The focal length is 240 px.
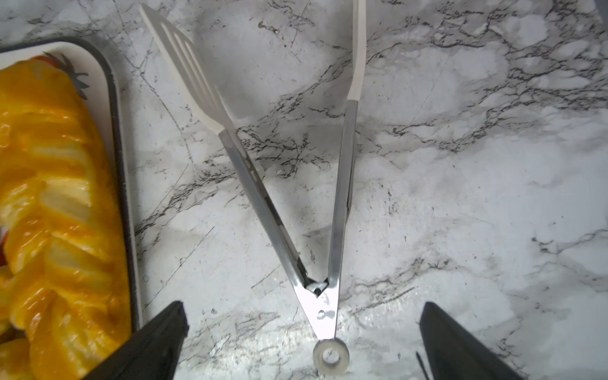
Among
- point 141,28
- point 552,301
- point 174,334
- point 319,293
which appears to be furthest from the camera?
point 141,28

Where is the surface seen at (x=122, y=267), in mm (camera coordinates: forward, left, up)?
(186, 140, -56)

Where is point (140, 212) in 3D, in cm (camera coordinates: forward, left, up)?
(20.9, 14.2, -1.8)

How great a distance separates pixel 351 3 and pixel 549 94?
163 mm

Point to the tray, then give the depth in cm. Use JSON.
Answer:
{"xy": [118, 124], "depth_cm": 19.1}

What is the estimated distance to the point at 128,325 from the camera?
0.189 metres

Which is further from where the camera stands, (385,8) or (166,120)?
(166,120)

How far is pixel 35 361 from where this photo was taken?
16.8cm

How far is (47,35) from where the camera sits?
21.4 cm

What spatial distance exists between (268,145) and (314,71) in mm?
67

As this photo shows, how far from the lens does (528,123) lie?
0.576ft

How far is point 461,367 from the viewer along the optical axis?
70 millimetres

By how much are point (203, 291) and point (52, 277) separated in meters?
0.095

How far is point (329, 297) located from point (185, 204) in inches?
5.44

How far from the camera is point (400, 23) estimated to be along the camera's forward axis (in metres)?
0.183

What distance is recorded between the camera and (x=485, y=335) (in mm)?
183

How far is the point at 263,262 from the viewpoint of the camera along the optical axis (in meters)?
0.199

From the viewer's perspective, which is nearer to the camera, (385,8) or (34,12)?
(385,8)
